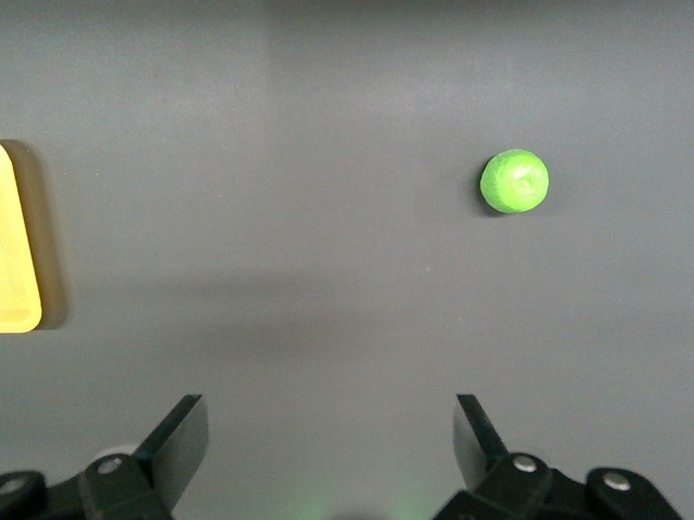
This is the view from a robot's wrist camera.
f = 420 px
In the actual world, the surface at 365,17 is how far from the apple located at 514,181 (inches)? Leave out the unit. 10
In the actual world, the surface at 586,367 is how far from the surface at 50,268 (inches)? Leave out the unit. 30
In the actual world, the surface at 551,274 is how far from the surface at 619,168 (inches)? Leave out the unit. 6
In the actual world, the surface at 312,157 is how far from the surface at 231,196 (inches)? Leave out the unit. 5
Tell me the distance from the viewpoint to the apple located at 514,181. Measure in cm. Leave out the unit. 47
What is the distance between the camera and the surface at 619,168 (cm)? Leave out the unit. 53
